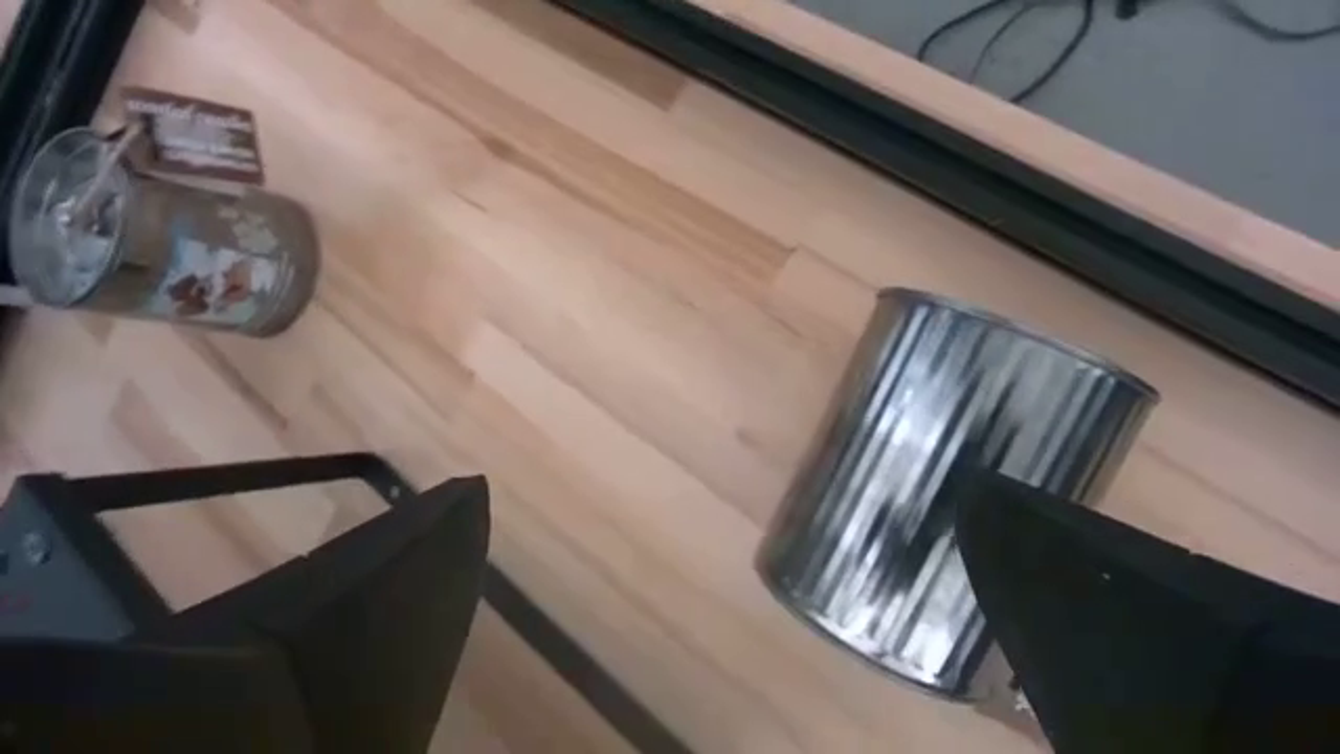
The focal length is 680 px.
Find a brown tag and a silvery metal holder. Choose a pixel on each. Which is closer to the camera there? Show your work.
Brown tag: pixel (202, 132), depth ≈ 28.8 cm
Silvery metal holder: pixel (970, 396), depth ≈ 16.4 cm
Compare the depths: 16.4 < 28.8
Closer to the camera: silvery metal holder
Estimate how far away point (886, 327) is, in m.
0.182
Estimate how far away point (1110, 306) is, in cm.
21.8
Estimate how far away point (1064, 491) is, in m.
0.163
